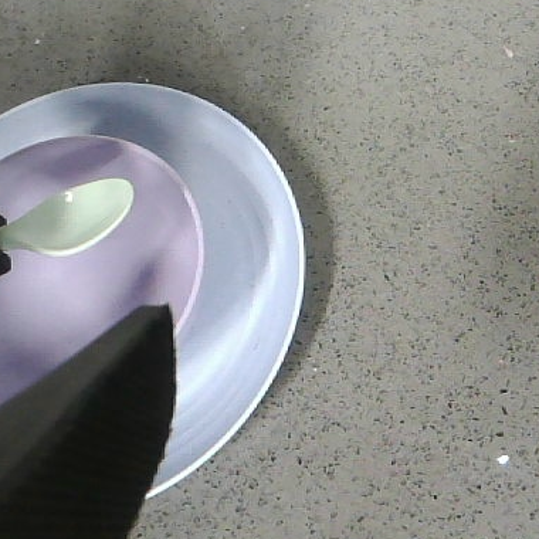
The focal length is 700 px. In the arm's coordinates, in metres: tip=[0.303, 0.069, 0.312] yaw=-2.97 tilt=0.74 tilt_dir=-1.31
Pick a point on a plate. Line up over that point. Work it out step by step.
Plate: pixel (253, 264)
Going straight down, the gripper lands at: (404, 419)
Error right in the image: about -0.080 m
Error up in the image: about 0.078 m
Image right, in the arm's axes = (cos(yaw), sin(yaw)) = (cos(-2.97), sin(-2.97)) = (-0.985, -0.171)
Image up, in the arm's axes = (-sin(yaw), cos(yaw)) = (0.171, -0.985)
Move = error right * image right + error up * image up = -0.080 * (-0.985, -0.171) + 0.078 * (0.171, -0.985) = (0.092, -0.063) m
New position = tip + move = (0.303, 0.069) + (0.092, -0.063) = (0.395, 0.006) m
Length of the move = sqrt(0.092^2 + (-0.063)^2) = 0.112 m
Lined up before the move (within 0.02 m)? 0.112 >= 0.02, so no
